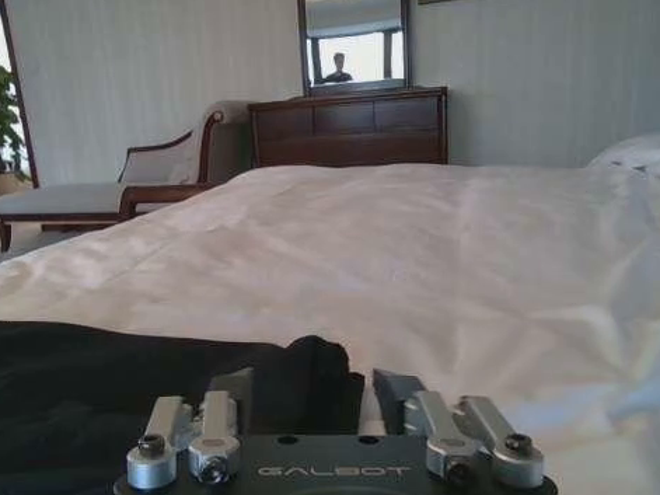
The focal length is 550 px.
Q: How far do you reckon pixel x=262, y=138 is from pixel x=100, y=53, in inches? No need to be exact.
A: 63 in
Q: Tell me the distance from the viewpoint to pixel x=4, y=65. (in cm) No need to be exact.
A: 465 cm
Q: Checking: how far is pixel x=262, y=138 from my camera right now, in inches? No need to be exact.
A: 130 in
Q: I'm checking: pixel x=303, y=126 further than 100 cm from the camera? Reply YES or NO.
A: YES
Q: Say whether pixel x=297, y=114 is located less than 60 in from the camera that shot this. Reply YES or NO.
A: NO
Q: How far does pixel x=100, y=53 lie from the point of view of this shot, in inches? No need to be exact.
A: 154 in
